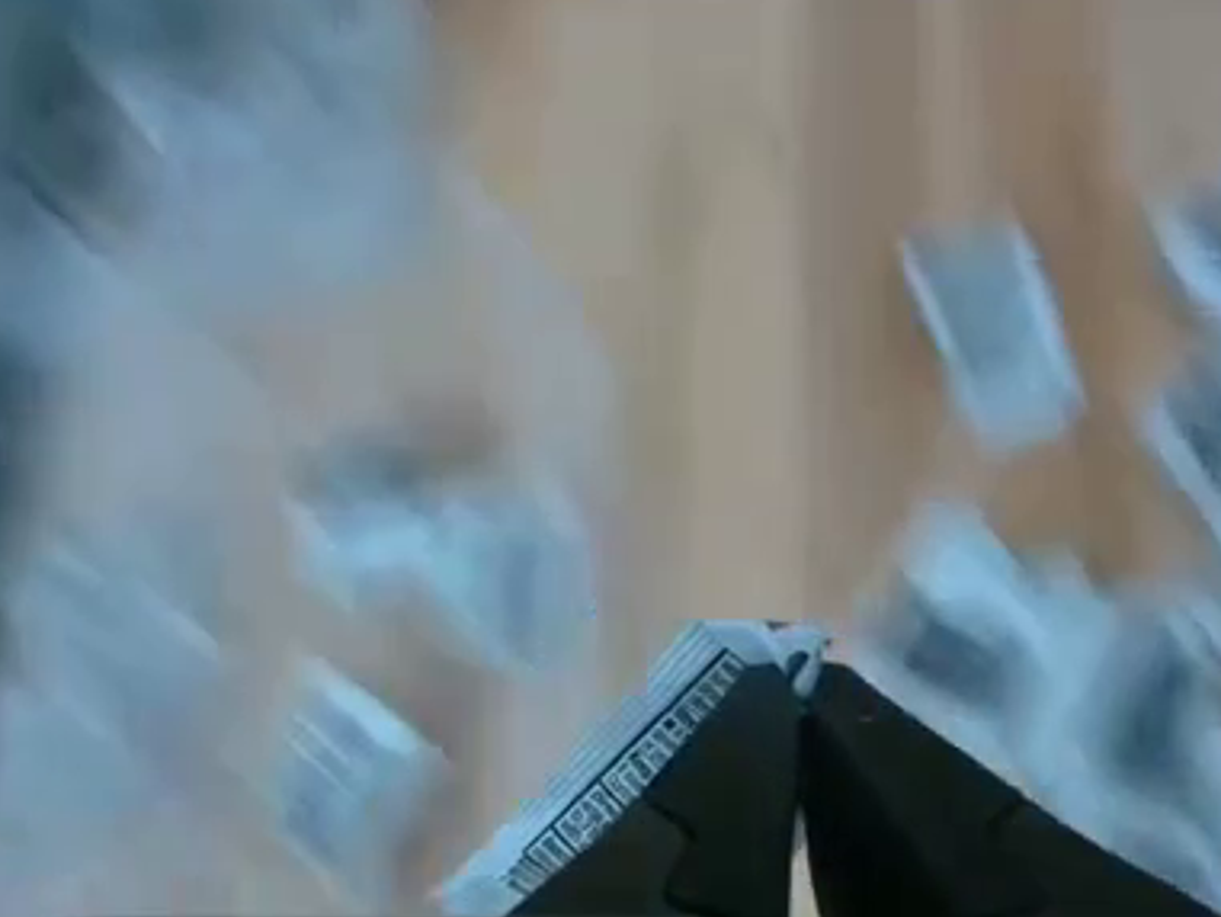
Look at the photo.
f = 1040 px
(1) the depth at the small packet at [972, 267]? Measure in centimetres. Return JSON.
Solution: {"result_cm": 26.2}
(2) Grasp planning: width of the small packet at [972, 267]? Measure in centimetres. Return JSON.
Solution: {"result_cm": 3.0}
